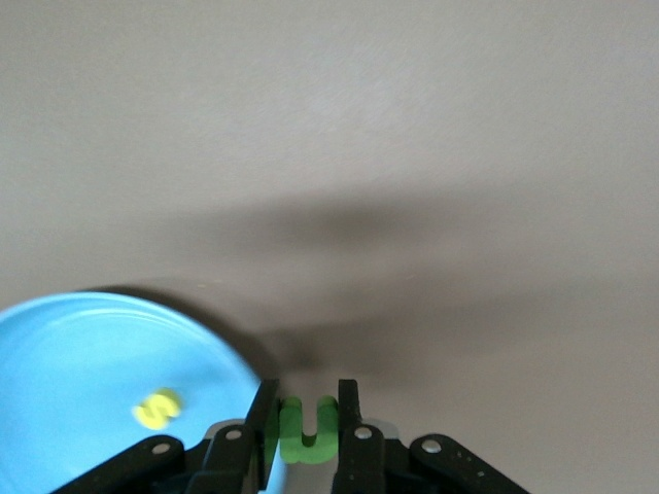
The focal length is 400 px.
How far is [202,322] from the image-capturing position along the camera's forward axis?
237mm

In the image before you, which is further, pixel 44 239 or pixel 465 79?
pixel 44 239

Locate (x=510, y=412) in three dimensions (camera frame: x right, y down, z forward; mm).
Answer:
(111, 101, 248)

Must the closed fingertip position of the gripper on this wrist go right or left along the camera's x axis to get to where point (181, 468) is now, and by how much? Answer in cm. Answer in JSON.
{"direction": "left", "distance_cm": 3.1}

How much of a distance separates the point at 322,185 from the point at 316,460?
135mm

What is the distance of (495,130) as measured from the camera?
0.212 metres

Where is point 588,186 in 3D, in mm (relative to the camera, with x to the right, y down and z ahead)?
(141, -36, 218)

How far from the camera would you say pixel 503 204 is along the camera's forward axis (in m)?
0.221

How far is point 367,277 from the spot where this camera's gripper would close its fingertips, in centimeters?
8.7

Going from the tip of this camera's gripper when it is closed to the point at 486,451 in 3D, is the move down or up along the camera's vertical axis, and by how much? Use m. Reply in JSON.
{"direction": "down", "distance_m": 0.066}

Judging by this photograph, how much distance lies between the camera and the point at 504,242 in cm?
22.5

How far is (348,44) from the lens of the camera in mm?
205

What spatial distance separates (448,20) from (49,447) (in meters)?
0.343

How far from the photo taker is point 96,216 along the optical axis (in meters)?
0.225

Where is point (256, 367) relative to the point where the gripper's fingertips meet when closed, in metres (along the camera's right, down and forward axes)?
(-0.036, 0.009, 0.079)

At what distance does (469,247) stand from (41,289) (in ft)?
0.826

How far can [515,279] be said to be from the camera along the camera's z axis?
0.230m

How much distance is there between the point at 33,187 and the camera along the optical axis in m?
0.223

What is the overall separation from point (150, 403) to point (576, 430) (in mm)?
265

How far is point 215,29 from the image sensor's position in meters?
0.204

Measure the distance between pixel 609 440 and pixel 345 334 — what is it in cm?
18.3

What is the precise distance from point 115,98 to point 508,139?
211 mm

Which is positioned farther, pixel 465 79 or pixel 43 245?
pixel 43 245

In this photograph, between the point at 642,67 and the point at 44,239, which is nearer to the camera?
the point at 642,67

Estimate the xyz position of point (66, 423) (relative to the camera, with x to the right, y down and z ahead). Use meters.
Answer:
(-0.167, 0.108, 0.248)
